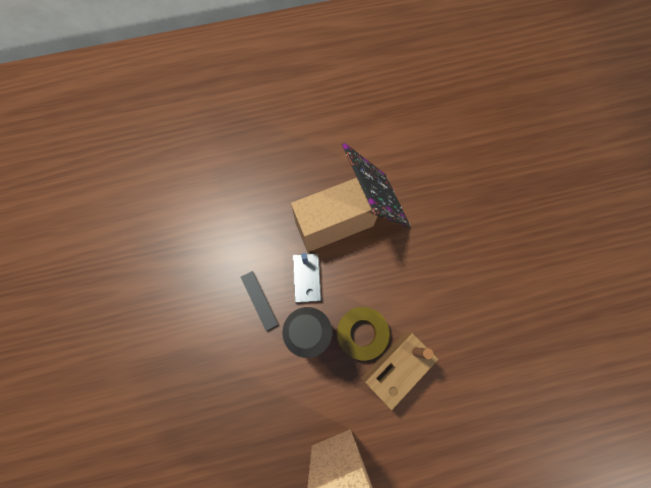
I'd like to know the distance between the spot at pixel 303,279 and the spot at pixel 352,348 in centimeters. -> about 11 centimetres
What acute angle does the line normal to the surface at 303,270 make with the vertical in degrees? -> about 0°
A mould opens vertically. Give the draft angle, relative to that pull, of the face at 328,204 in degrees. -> about 90°
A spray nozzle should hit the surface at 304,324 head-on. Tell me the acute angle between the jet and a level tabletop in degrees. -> about 90°
